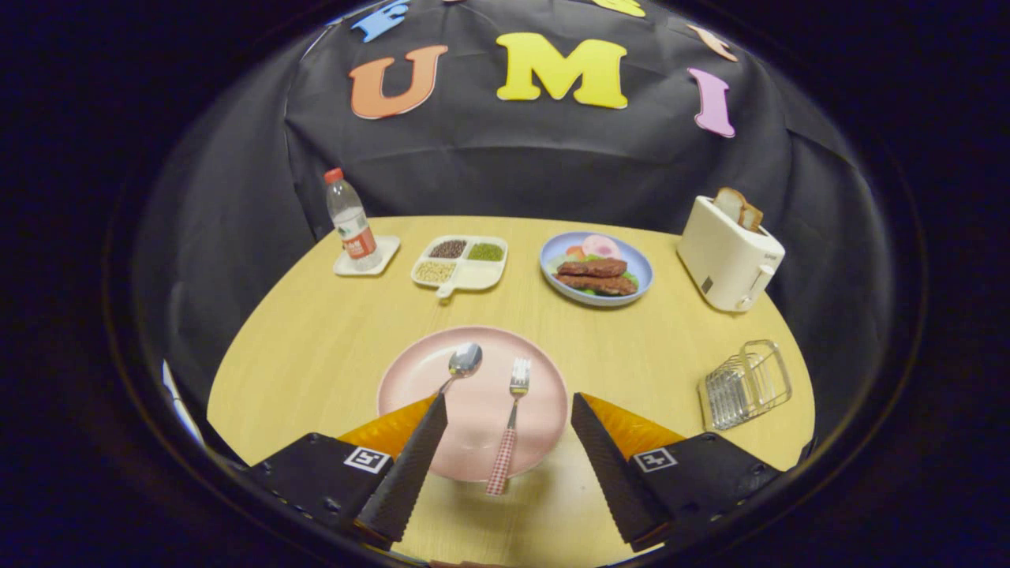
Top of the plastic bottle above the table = 8.8 inches
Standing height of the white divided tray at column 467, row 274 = 0.7 inches
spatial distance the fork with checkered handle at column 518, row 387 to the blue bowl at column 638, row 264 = 13.4 inches
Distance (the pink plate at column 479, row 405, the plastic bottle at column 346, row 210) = 15.2 inches
